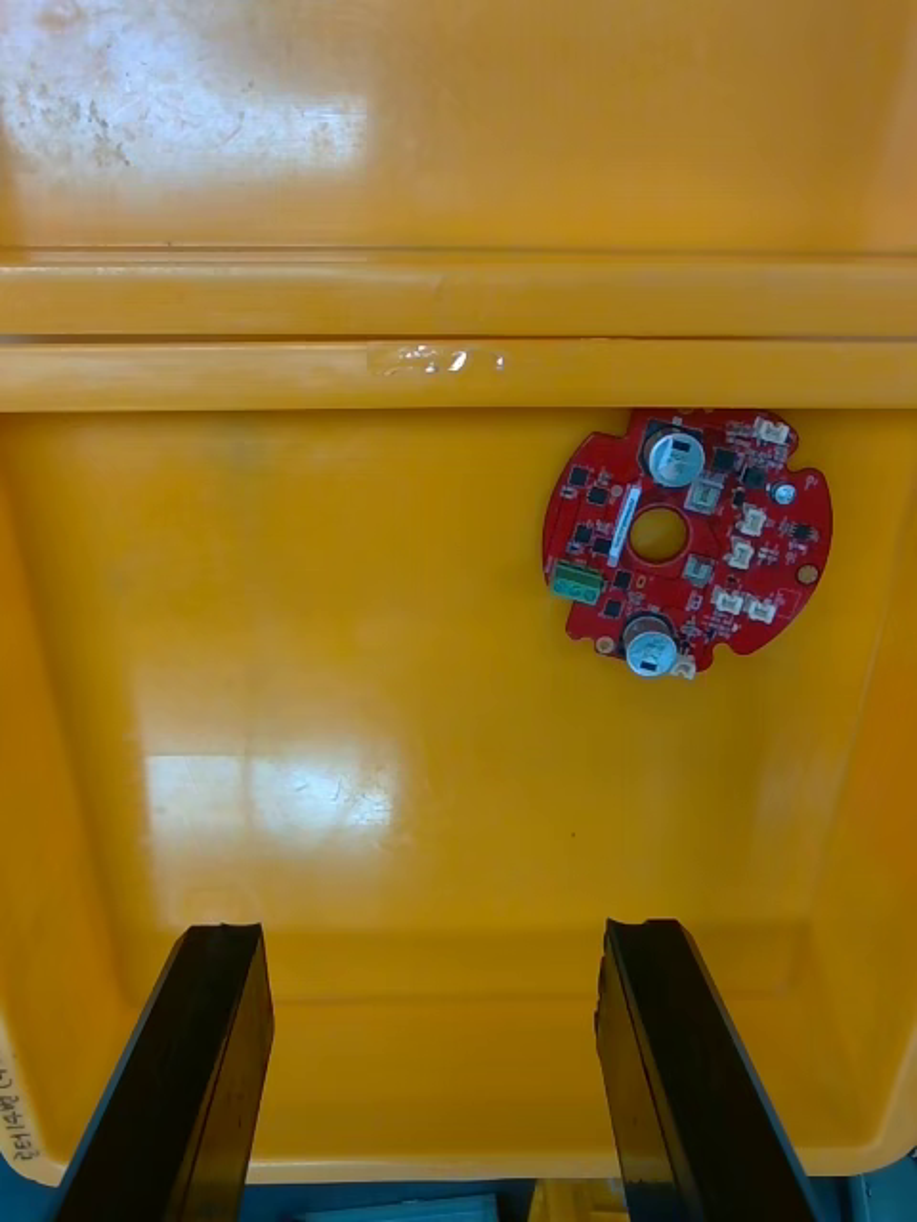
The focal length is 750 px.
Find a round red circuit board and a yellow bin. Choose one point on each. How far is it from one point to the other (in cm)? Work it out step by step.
Round red circuit board: pixel (673, 541), depth ≈ 24.9 cm
Yellow bin: pixel (287, 764), depth ≈ 28.9 cm
Offset in the image plane ≈ 15.9 cm
Depth offset = 28.9 − 24.9 = 4.0 cm
Total distance = √(offset in the image plane² + depth offset²) = √(15.9² + 4.0²) = 16.4 cm
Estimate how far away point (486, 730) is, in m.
0.284
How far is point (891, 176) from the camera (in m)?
0.214
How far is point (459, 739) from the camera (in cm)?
28.5
